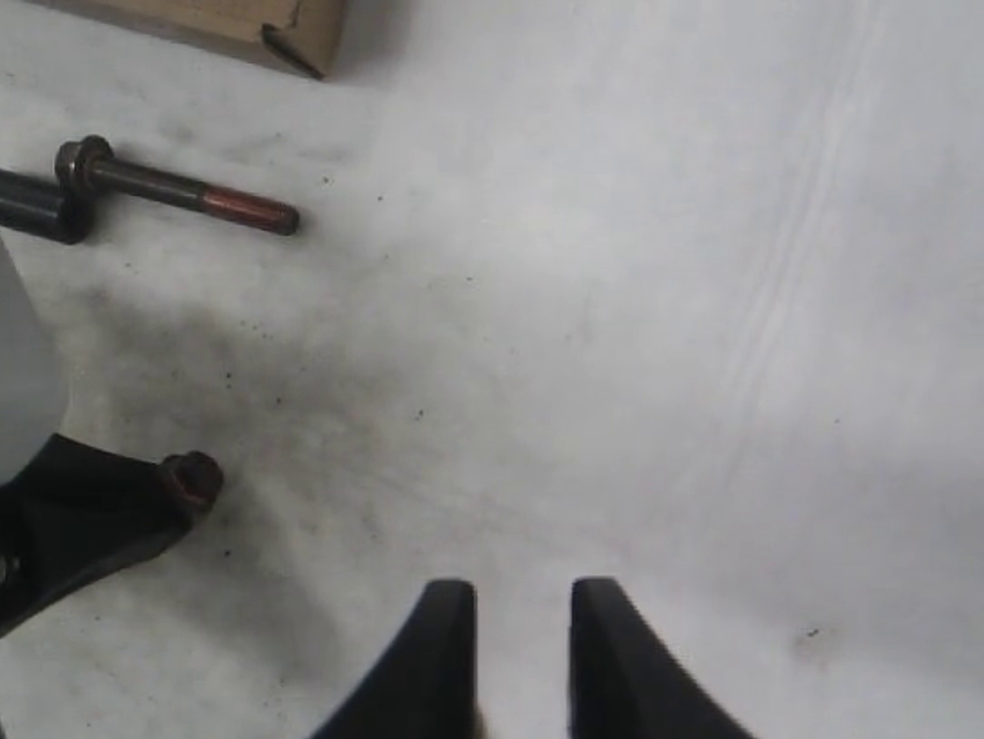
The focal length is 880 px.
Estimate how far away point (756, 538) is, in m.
0.260
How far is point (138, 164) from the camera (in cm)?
28.5
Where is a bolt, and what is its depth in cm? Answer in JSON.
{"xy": [89, 167], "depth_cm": 27.5}
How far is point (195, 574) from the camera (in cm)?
28.8
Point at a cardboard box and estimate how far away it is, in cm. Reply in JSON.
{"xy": [282, 35], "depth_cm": 23.9}
